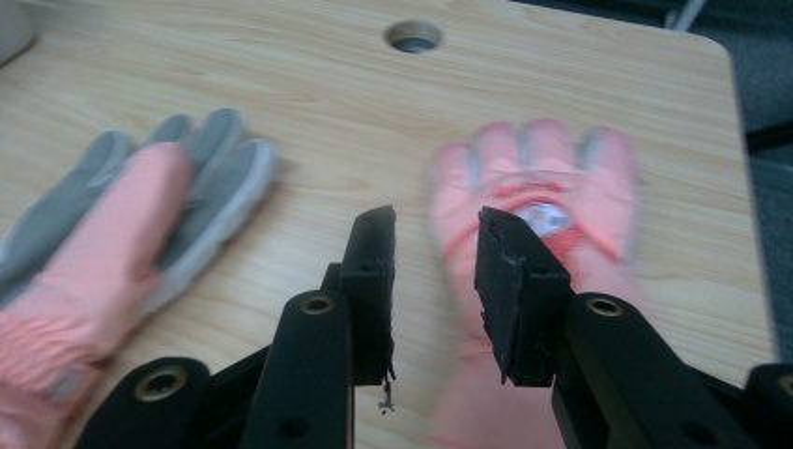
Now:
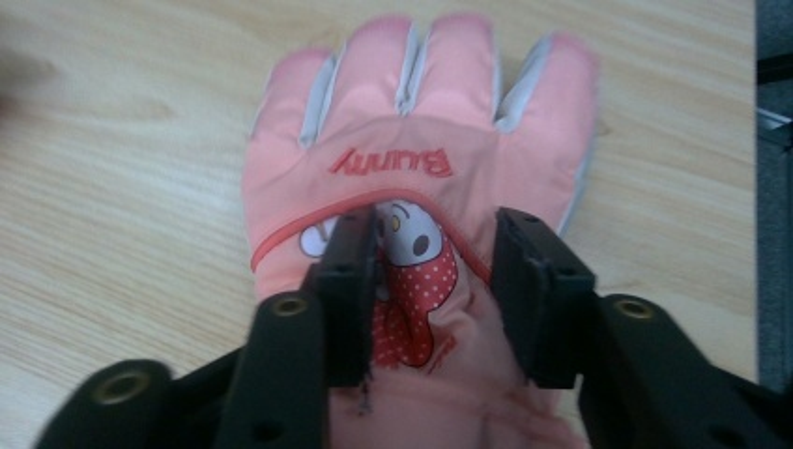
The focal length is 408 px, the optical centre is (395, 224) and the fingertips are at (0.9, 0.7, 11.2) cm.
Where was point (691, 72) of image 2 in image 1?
[695, 142]
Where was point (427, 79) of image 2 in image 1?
[532, 153]
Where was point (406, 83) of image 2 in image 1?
[520, 155]
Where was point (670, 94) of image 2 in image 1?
[682, 157]
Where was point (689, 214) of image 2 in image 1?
[706, 231]
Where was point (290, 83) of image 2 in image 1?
[449, 161]
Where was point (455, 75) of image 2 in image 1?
[548, 150]
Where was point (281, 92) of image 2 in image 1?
[446, 166]
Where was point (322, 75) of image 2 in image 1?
[466, 156]
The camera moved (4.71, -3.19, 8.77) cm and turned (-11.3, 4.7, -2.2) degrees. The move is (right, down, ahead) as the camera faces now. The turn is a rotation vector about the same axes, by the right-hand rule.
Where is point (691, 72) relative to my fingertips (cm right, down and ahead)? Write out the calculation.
In image 1: (695, 142)
Lens distortion: small
With the camera's turn undone = (695, 142) rotated by (11.3, -4.7, 2.2) degrees = (666, 72)
Disparity in x = 666 - 691 = -25 px
Pixels from centre = 666 - 395 = 271 px
Depth = (focal length * move right - pixels from centre * move ahead) / disparity = (408 * 4.71 - 271 * 8.77) / (-25) = (1921.68 - 2376.67) / (-25) = -454.99 / (-25) = 18.2 cm
Right of the camera: about 13.4 cm
Down from the camera: about -6.8 cm
Offset = (right, down, depth) - fingertips = (13.4, -6.8, 18.2) - (0.9, 0.7, 11.2) = (12.5, -7.5, 7.0) cm
If I closed now, would that point be between the fingertips? no
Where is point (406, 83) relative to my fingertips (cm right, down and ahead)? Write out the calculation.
In image 1: (520, 155)
Lens distortion: small
With the camera's turn undone = (520, 155) rotated by (11.3, -4.7, 2.2) degrees = (494, 75)
Disparity in x = 494 - 406 = 88 px
Pixels from centre = 494 - 395 = 99 px
Depth = (focal length * move right - pixels from centre * move ahead) / disparity = (408 * 4.71 - 99 * 8.77) / 88 = (1921.68 - 868.23) / 88 = 1053.45 / 88 = 12.0 cm
Right of the camera = (x - centre x) * depth / focal length = (406 - 395) * 12.0 / 408 = 0.3 cm
Down from the camera = (y - centre y) * depth / focal length = (83 - 224) * 12.0 / 408 = -4.1 cm
Offset = (right, down, depth) - fingertips = (0.3, -4.1, 12.0) - (0.9, 0.7, 11.2) = (-0.6, -4.8, 0.8) cm
If I closed now, would that point be between the fingertips? no
